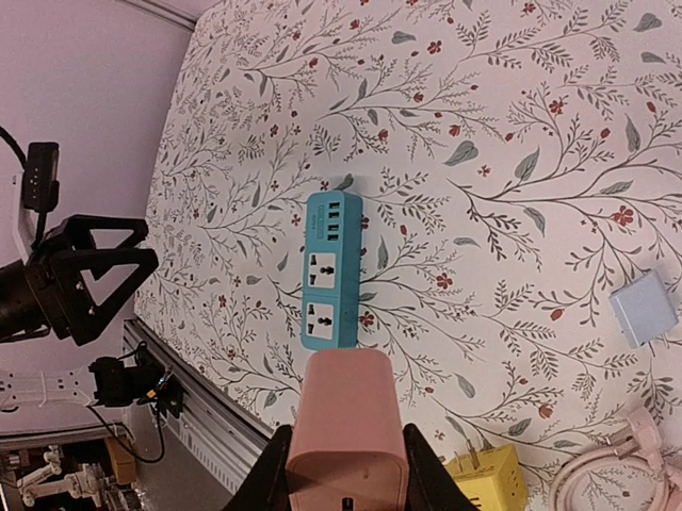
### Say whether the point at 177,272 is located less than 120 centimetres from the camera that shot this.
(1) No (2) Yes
2

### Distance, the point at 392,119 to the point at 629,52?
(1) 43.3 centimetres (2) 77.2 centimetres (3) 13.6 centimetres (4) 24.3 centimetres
4

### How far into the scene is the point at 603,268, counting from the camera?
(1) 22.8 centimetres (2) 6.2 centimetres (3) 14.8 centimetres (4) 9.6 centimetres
1

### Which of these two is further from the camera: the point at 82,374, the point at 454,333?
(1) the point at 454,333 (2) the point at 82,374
2

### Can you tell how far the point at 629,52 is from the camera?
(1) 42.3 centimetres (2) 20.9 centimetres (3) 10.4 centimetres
2

